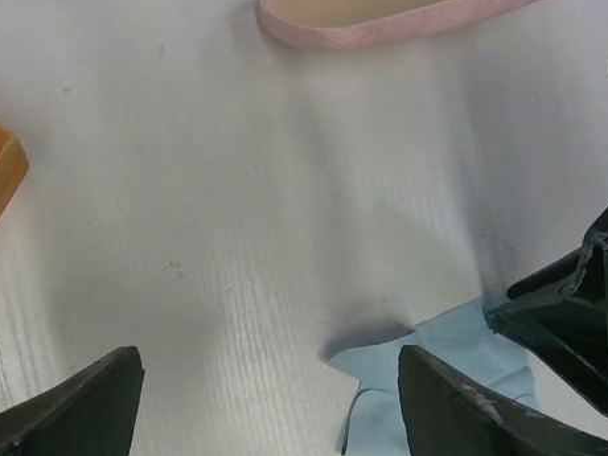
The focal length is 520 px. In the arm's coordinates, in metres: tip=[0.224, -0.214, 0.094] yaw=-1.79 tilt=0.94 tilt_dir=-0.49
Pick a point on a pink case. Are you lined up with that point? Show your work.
Pink case: at (413, 8)
Where the gripper would land, going straight down: (204, 338)
Gap right in the picture: about 0.071 m
Gap up in the picture: about 0.132 m
Picture right, in the arm's axes = (cos(yaw), sin(yaw)) = (cos(-1.79), sin(-1.79)) = (-0.217, -0.976)
Picture up, in the arm's axes = (-sin(yaw), cos(yaw)) = (0.976, -0.217)
Move = gap right * picture right + gap up * picture up = 0.071 * (-0.217, -0.976) + 0.132 * (0.976, -0.217) = (0.113, -0.098) m
Goal = tip + move = (0.224, -0.214) + (0.113, -0.098) = (0.337, -0.312) m
Distance to move = sqrt(0.113^2 + (-0.098)^2) = 0.150 m
Lined up (within 0.02 m)? 0.150 >= 0.02, so no
